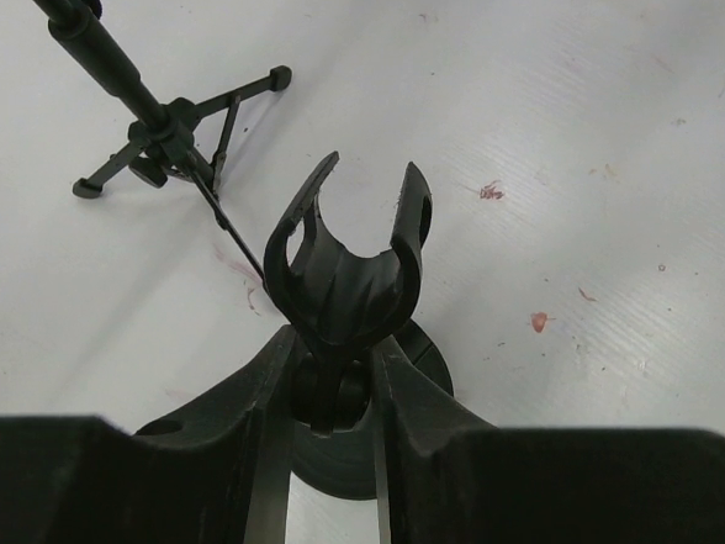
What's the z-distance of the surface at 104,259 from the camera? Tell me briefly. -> The range from the camera to the surface at 104,259 is 34.4 cm.
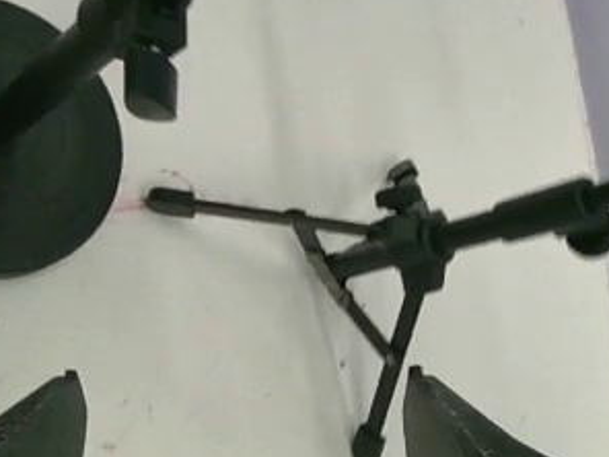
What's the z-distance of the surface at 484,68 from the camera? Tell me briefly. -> The range from the camera to the surface at 484,68 is 58.5 cm.
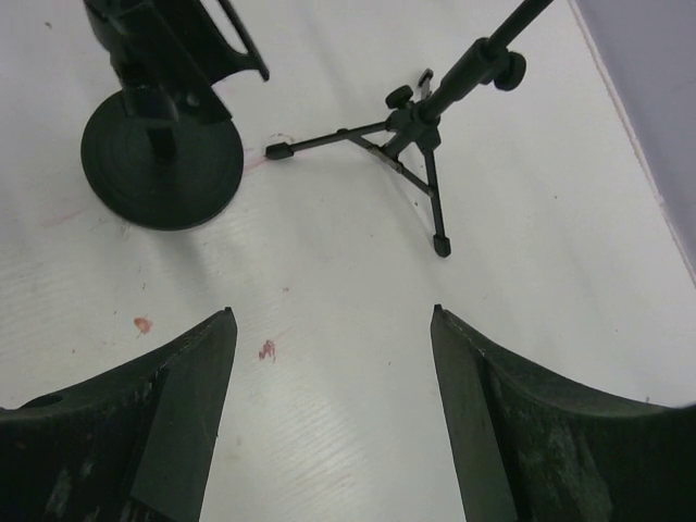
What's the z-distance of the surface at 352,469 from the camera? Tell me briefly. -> The range from the camera to the surface at 352,469 is 33.8 cm.
